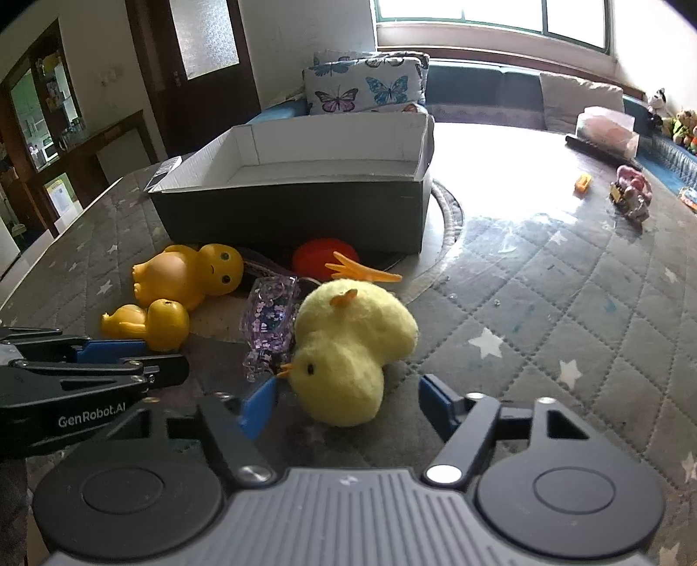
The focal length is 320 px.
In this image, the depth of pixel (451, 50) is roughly 1563 mm.
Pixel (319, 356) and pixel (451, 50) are 2289 mm apart.
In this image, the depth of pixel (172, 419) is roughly 73 mm.
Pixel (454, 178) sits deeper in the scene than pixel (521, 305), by 147 mm.
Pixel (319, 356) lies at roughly 148 mm from the camera.
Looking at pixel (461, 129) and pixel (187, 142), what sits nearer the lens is pixel (461, 129).
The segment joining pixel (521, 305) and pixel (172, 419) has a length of 222 mm.
